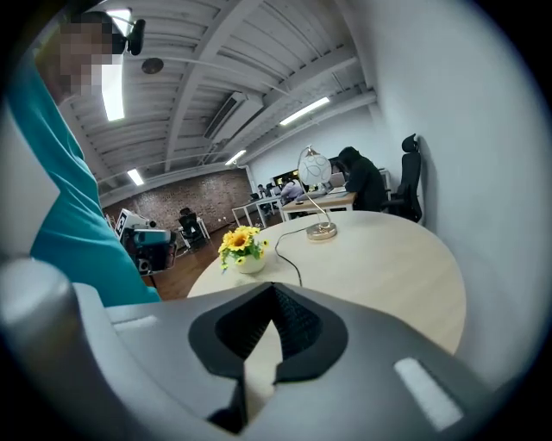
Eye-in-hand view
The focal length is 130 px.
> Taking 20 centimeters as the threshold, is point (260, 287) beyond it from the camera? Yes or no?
no
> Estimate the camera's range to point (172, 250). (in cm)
Around 27.1 centimeters.
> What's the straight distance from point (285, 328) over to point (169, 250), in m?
That's roughly 0.326 meters.
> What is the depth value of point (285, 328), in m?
Depth: 0.082 meters.
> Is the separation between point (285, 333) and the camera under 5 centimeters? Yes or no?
no
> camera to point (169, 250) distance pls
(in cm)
Maybe 26.7 centimeters.
